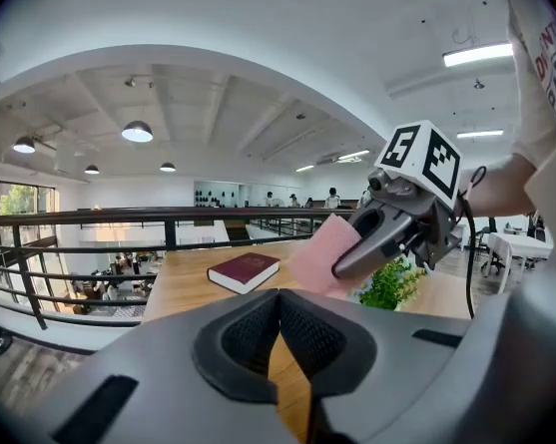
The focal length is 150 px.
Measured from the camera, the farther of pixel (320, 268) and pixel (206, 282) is pixel (206, 282).
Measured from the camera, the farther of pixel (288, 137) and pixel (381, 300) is pixel (288, 137).
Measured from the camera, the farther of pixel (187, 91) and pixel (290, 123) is pixel (290, 123).
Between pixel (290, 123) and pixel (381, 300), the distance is 465.3 cm.
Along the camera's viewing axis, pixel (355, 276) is 15.9 cm out.
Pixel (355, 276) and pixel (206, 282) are 43.8 cm apart.
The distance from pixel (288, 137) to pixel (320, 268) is 529.1 cm.
